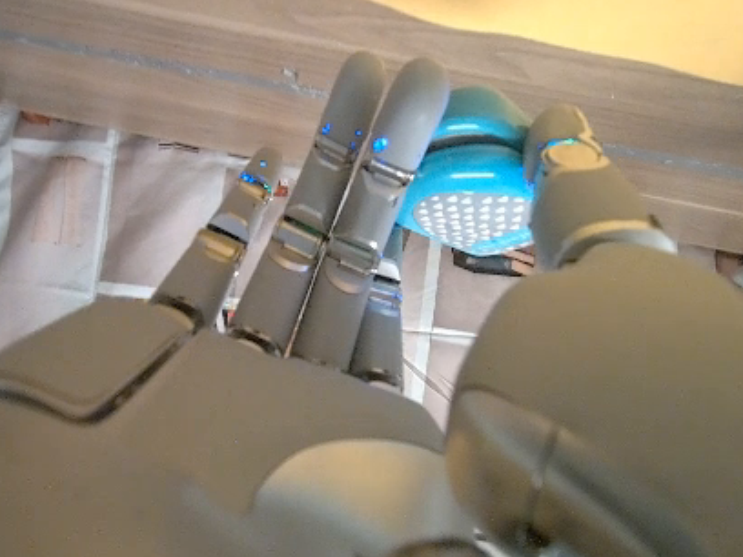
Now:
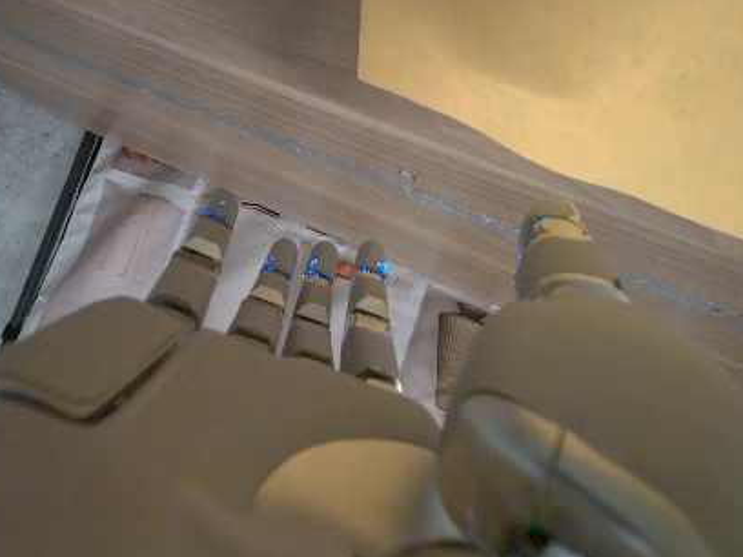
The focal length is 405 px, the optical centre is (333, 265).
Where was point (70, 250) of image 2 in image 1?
out of view
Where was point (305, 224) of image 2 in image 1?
[226, 152]
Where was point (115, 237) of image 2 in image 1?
[39, 206]
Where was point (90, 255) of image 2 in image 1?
[18, 230]
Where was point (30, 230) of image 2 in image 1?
out of view
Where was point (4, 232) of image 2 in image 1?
out of view
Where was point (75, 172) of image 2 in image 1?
out of view
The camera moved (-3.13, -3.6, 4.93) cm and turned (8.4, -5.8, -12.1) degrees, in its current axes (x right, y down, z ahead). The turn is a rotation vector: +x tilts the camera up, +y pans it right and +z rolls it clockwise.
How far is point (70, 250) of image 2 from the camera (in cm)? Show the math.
Same point in image 1: out of view, so can't triangulate
Depth ≈ 65.1 cm
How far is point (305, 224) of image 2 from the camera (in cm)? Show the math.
Same point in image 1: (226, 152)
Lens distortion: small, but non-square pixels can throw off triangulation
Depth ≈ 59.5 cm
